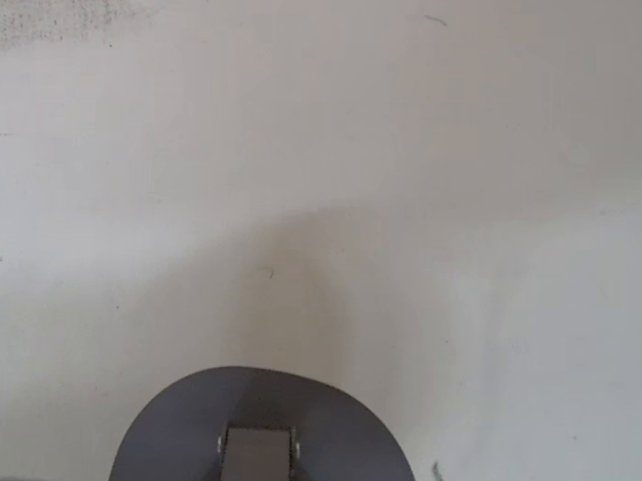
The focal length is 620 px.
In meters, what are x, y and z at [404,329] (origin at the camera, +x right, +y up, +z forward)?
(0.027, -0.029, 0.219)

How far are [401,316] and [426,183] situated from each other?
4.6 cm

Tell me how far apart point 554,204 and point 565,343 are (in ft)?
0.15

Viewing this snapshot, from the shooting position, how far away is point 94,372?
0.686ft

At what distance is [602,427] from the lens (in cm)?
21.6

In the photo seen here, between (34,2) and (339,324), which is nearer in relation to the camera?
(339,324)

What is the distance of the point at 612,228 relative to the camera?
232 millimetres

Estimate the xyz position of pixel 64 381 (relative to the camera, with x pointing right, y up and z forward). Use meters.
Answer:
(-0.092, -0.047, 0.208)

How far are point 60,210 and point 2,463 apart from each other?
8.8 centimetres

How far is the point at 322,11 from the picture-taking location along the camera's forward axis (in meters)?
0.24

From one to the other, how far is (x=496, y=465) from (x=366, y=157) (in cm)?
10.7

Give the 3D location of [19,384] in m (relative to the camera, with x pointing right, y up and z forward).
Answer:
(-0.108, -0.048, 0.206)

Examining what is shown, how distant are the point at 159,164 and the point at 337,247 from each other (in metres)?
0.07

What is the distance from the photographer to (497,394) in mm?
217

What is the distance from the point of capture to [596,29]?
24.9cm

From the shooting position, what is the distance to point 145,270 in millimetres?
218

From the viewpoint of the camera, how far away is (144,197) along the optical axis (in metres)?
0.23

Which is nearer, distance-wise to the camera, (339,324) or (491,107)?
(339,324)

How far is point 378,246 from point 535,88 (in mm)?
79

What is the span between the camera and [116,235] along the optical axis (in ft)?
0.72

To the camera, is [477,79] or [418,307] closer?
[418,307]
